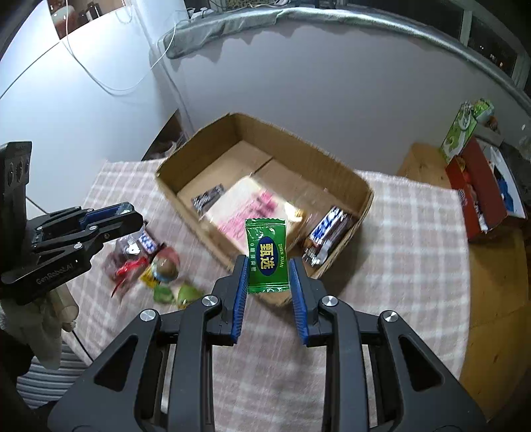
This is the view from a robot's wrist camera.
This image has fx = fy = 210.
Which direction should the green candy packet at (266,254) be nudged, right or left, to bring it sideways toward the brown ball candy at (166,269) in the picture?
left
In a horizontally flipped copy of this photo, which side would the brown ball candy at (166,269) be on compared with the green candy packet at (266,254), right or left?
right
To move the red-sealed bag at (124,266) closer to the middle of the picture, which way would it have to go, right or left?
right
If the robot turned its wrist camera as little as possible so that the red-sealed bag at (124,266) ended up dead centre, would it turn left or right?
left
